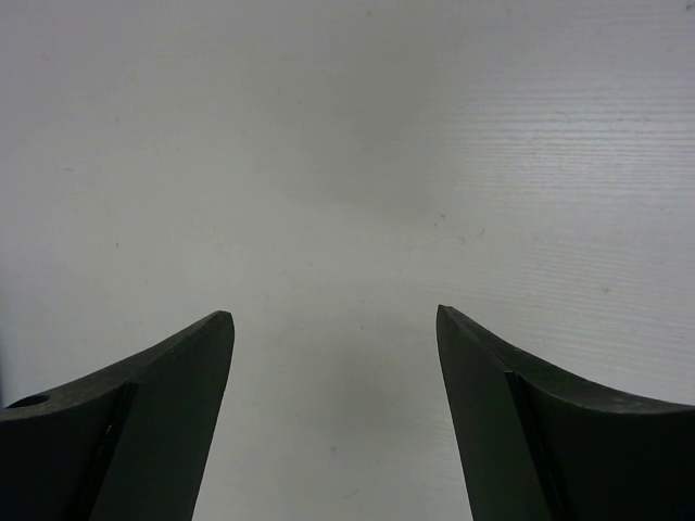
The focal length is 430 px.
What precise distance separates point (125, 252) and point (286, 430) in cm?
19.2

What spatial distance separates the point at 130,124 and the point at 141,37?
0.067 m

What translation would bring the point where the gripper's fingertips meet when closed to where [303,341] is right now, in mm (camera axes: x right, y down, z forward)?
(-27, 35, 152)

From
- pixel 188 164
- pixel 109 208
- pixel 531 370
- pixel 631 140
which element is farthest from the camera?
pixel 109 208

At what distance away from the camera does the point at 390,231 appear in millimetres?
276

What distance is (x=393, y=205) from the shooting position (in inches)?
10.82

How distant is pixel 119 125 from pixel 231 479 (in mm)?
293

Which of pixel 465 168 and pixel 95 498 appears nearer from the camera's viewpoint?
pixel 95 498

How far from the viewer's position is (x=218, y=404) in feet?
0.423

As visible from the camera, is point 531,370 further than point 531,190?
No

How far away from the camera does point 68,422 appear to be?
6.3 centimetres

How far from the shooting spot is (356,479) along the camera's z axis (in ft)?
0.964

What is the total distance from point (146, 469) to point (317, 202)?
0.731 feet

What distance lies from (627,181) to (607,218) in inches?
0.87

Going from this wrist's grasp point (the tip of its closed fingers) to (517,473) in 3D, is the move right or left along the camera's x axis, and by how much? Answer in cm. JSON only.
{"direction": "right", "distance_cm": 3.7}

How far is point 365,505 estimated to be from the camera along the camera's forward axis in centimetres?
29.3

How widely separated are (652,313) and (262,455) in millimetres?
272

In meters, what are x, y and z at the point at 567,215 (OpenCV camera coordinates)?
(0.124, -0.027, 0.243)

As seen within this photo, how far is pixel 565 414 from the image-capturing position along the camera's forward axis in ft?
0.202

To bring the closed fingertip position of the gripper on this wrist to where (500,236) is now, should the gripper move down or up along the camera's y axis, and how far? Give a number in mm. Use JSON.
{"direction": "up", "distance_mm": 36}

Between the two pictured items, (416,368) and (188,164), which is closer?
(416,368)

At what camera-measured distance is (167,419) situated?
9.6 cm

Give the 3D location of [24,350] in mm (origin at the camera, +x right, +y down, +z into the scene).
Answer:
(-302, 80, 393)

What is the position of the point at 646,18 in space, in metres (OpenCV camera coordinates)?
(0.158, -0.130, 0.226)

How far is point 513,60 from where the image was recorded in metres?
0.247

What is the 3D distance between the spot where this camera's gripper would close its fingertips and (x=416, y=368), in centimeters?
14.5

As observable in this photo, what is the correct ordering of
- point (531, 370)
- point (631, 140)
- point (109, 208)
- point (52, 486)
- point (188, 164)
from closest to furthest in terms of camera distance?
point (52, 486)
point (531, 370)
point (631, 140)
point (188, 164)
point (109, 208)
